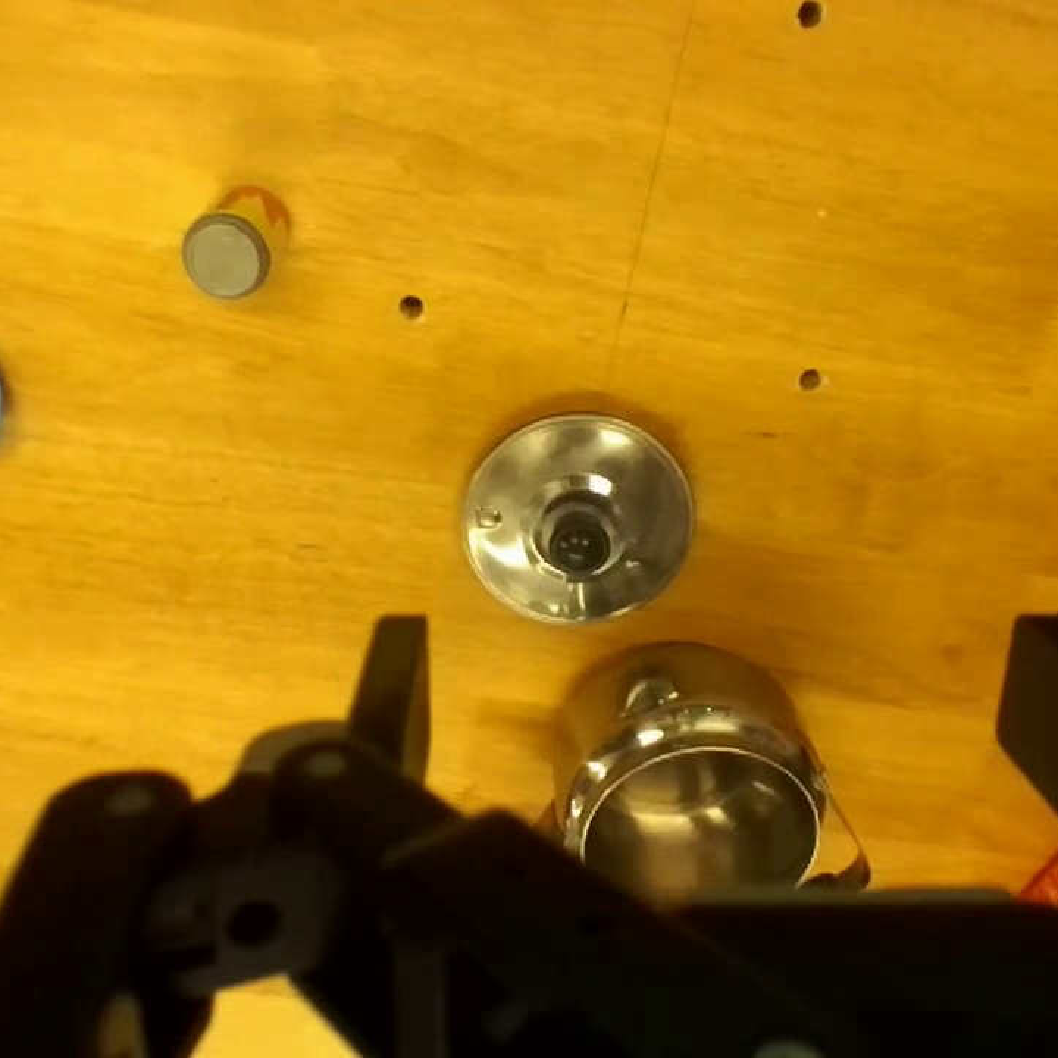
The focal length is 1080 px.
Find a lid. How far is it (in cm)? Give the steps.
Position in the image: (224, 247)
Edge pixels: (196, 285), (254, 227)
Apparent span = sqrt((254 - 196)^2 + (285 - 227)^2) = 82 px
Real span: about 2.7 cm
Distance = focal length * real span / apparent span = 1080 * 2.7 / 82 = 35.6 cm
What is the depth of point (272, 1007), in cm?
58.3
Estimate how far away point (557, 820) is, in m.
0.471
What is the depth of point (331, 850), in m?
0.103
